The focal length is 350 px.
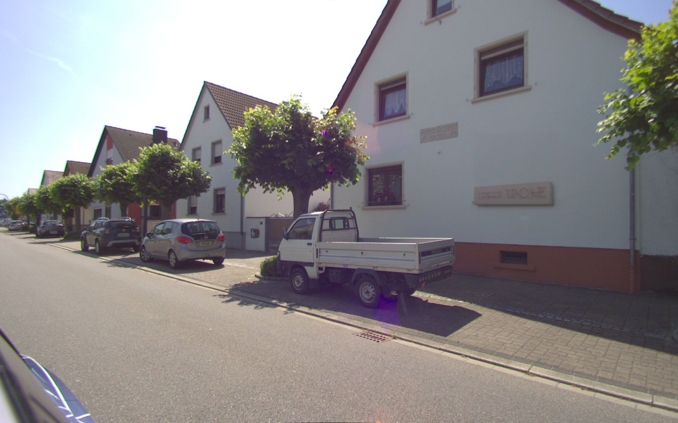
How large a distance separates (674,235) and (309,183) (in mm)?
8164

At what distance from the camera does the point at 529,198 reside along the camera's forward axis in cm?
903

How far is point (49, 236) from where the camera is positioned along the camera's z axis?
3144cm

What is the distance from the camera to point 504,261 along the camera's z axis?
30.7ft

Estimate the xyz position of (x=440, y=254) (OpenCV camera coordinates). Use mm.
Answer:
(1859, 756, 6154)

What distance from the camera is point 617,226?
7650mm

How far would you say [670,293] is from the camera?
707cm

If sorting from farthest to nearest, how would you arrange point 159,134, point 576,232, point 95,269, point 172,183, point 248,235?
1. point 159,134
2. point 248,235
3. point 172,183
4. point 95,269
5. point 576,232

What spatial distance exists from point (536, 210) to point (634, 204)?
1880mm

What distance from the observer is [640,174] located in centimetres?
744

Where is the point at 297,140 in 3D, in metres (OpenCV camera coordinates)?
(-0.99, -1.88, 9.69)

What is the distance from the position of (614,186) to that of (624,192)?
230 millimetres

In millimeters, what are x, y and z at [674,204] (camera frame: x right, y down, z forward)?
(6878, -116, 7119)

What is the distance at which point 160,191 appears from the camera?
15086 mm

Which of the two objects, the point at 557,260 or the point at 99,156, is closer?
the point at 557,260

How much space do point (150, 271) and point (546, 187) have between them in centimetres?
1146

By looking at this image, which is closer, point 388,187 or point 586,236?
point 586,236

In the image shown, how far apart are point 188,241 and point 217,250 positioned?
100 centimetres

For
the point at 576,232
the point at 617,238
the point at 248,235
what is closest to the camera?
the point at 617,238

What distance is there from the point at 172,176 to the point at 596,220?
1502 centimetres

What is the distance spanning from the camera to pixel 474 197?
9.82 m

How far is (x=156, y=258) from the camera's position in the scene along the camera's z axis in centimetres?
1266

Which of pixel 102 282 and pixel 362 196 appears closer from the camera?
pixel 102 282
